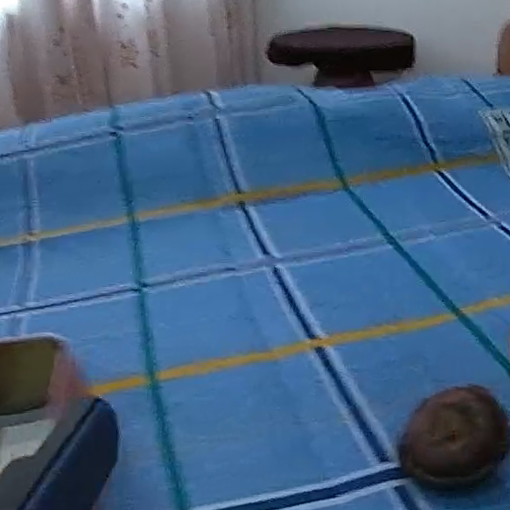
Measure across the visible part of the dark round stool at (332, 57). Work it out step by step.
Physical size ≈ 57.9 cm
Edge pixels: (267, 57), (415, 57)
Size in pixels = 415 − 267 = 148 px
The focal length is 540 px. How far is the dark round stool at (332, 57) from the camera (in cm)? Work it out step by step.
Depth = focal length × physical size / size in pixels = 540 × 57.9 / 148 = 211.3 cm
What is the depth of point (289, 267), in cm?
30.9
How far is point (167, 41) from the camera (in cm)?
191.0
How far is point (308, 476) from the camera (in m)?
0.188
